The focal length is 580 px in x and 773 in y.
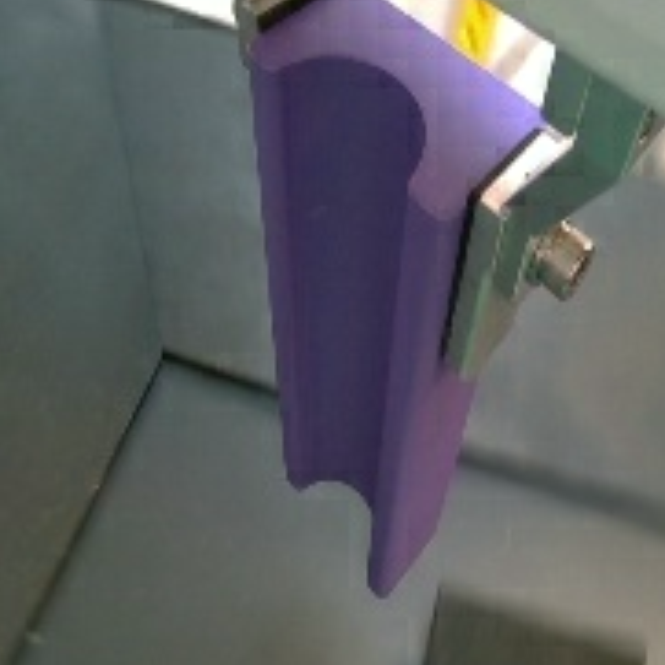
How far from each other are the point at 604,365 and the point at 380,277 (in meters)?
0.331

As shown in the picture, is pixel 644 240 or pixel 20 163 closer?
pixel 20 163

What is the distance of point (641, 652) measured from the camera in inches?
12.24

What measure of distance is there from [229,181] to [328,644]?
26.3 centimetres

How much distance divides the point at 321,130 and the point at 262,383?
296mm

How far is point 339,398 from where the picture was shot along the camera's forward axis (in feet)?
0.714

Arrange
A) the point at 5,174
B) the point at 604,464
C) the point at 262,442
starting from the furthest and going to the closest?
the point at 604,464 > the point at 262,442 > the point at 5,174

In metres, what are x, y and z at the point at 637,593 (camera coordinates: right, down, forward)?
(0.209, 0.134, 0.385)

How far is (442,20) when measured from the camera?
1.688 ft

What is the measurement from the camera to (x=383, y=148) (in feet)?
0.468

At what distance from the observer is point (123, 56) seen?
45.4 centimetres

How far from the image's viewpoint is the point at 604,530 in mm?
415

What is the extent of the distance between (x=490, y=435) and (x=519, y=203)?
34.7 centimetres

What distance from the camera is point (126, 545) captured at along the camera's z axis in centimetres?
33.2

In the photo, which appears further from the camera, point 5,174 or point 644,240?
point 644,240

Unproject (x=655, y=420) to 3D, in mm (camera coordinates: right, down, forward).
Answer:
(249, 51, 436)

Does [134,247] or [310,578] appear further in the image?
[134,247]

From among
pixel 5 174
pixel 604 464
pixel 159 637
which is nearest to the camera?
pixel 159 637

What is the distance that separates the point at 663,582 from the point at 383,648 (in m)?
0.216

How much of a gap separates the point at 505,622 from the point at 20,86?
1.255ft

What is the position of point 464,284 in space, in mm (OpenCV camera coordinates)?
(27, -7, 119)

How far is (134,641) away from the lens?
29.8 centimetres

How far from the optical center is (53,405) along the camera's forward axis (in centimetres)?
33.1
